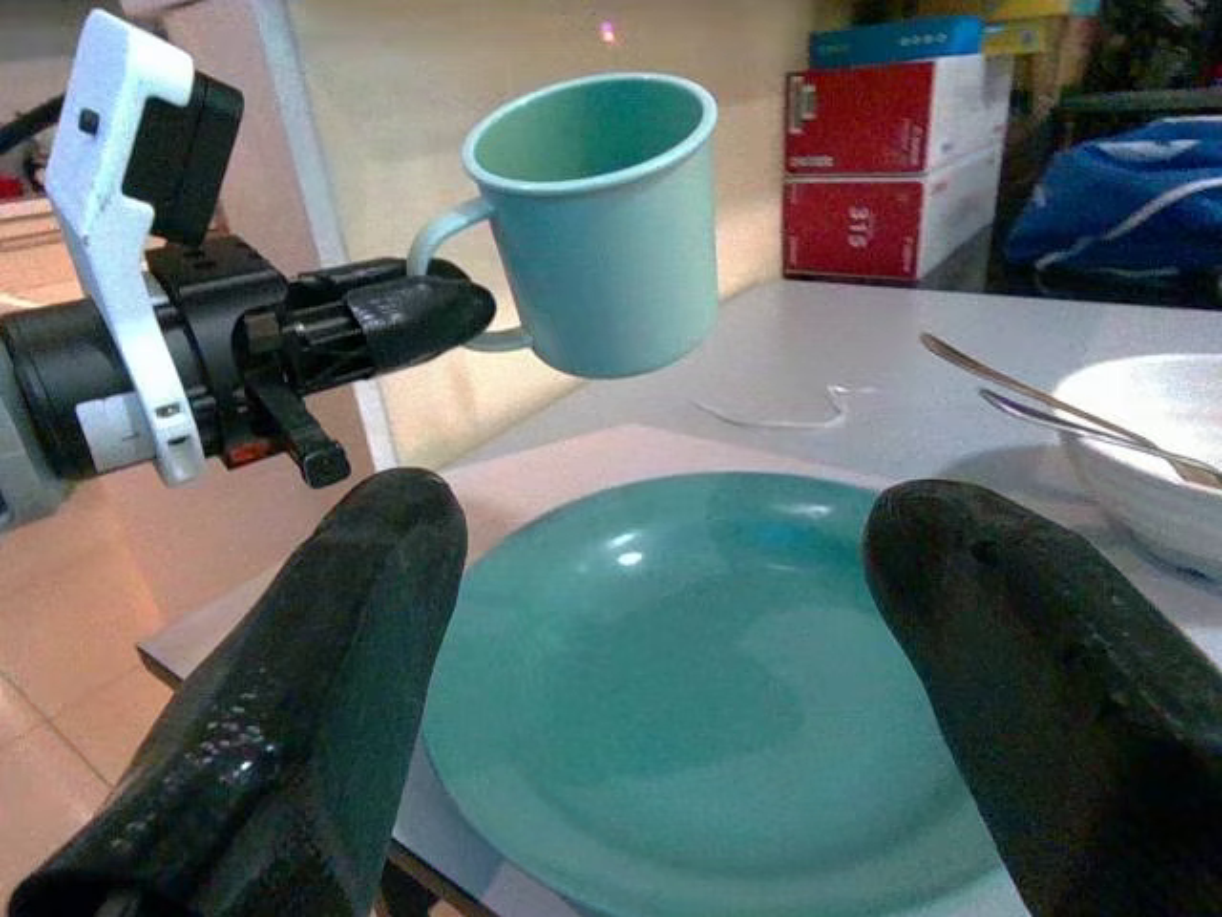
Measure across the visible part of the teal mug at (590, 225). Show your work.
Actual span: about 9.0 cm
Edge pixels: (424, 227), (712, 224)
Span in the image = sqrt((712 - 424)^2 + (227 - 224)^2) = 288 px
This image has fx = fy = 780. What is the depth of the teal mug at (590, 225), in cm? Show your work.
Depth = focal length * actual span / span in the image = 780 * 9.0 / 288 = 24.4 cm
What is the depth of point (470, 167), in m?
0.238
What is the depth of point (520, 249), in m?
0.243
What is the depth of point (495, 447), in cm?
51.7
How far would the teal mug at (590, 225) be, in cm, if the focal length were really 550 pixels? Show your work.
Depth = focal length * actual span / span in the image = 550 * 9.0 / 288 = 17.2 cm
